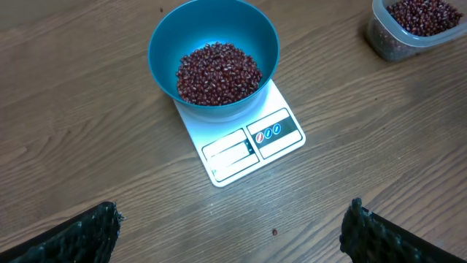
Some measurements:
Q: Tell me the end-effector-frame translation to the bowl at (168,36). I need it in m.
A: The fingertips will meet the bowl at (168,36) after a gripper-frame move of 0.093 m to the left, 0.046 m up and 0.286 m forward.
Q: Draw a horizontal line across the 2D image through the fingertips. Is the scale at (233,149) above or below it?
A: The scale at (233,149) appears above the fingertips in the 2D image.
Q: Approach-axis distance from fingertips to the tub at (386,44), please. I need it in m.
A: 0.328 m ahead.
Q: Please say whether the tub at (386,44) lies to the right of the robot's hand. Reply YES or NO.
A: YES
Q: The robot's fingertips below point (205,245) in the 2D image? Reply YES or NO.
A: NO.
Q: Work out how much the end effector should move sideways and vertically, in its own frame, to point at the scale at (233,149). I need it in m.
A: Move 0.001 m to the left and 0.102 m down.
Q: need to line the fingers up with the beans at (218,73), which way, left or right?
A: Easy: left.
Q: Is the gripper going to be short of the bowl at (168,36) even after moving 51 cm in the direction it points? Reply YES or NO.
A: NO
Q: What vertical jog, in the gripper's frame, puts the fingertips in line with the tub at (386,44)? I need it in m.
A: For the arm to point straight at the tub at (386,44), its up/down shift in the gripper's frame is 0.032 m up.
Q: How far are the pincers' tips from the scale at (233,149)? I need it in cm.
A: Distance is 24.9 cm.
